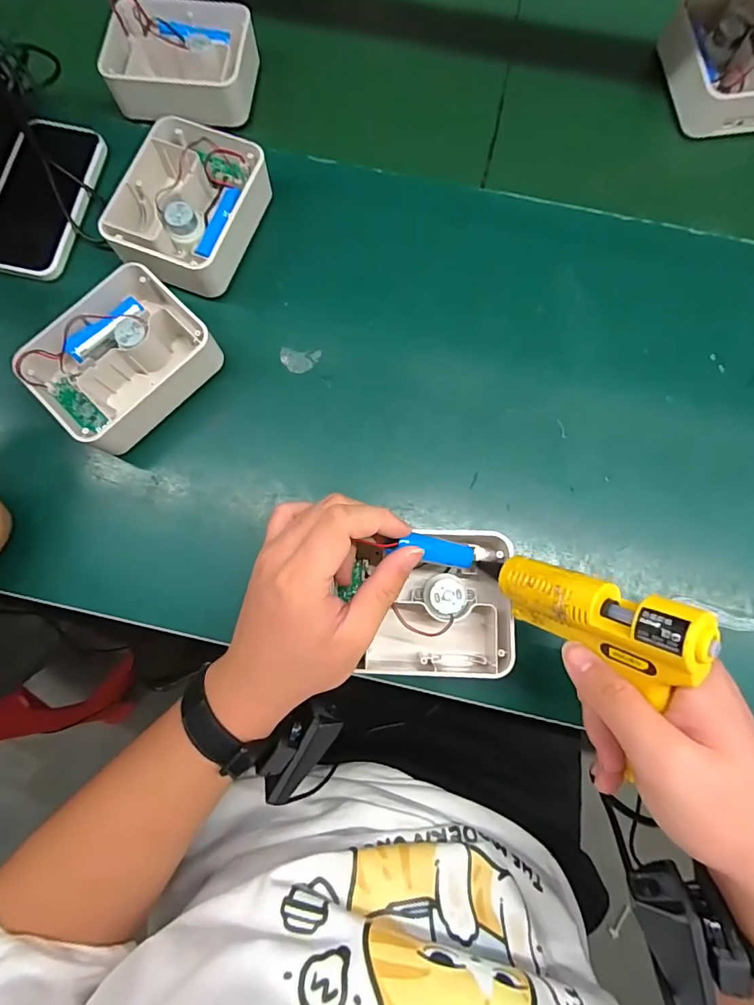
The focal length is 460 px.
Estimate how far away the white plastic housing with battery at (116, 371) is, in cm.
36.7
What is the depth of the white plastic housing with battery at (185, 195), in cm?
39.3
